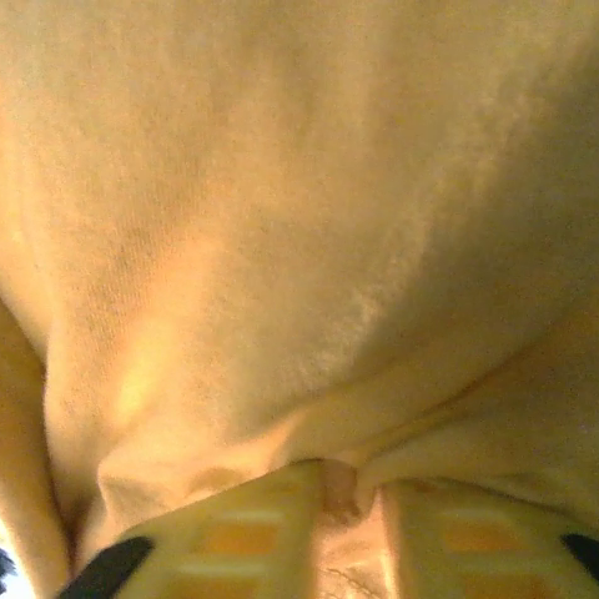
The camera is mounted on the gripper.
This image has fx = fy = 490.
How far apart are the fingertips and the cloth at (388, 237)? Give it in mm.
52 mm
